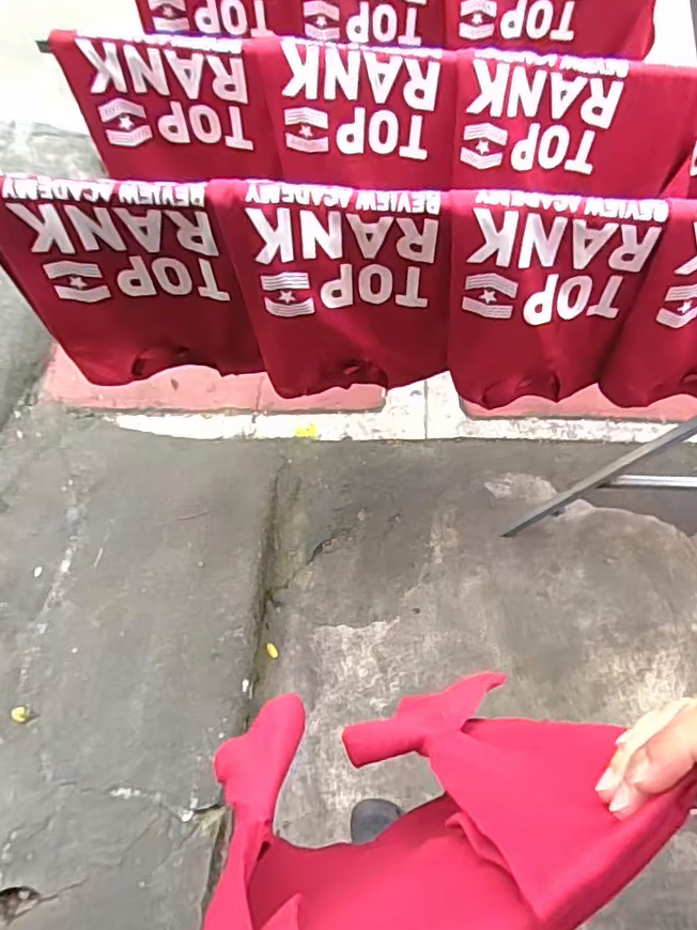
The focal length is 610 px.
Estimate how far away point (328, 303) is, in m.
0.796
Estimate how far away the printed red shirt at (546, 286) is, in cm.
83.9
